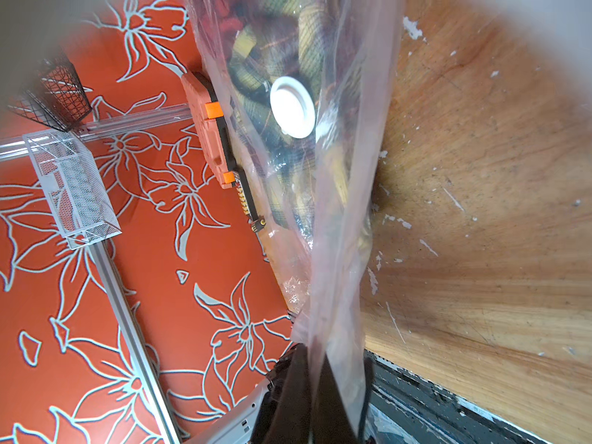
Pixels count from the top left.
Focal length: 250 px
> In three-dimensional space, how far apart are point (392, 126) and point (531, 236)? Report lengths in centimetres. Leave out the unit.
11.8
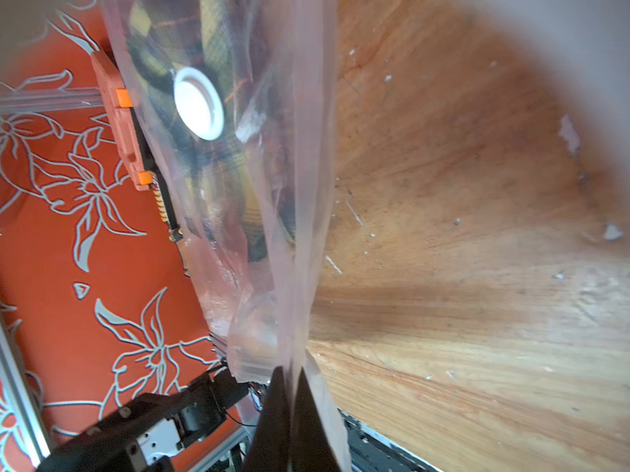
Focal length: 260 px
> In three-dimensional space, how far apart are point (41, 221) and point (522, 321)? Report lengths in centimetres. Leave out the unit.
93.3
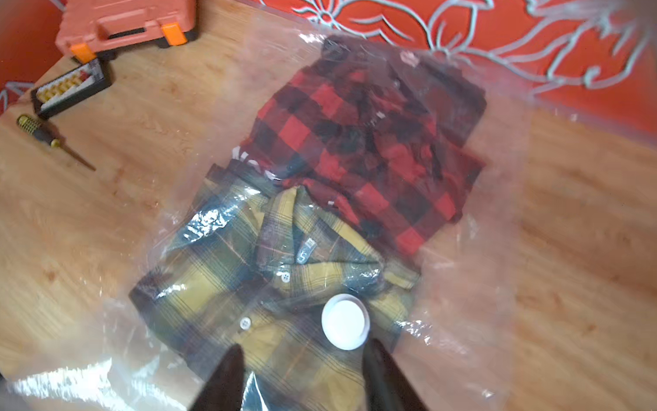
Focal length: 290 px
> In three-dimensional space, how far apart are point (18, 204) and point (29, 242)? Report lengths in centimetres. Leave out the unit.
8.0
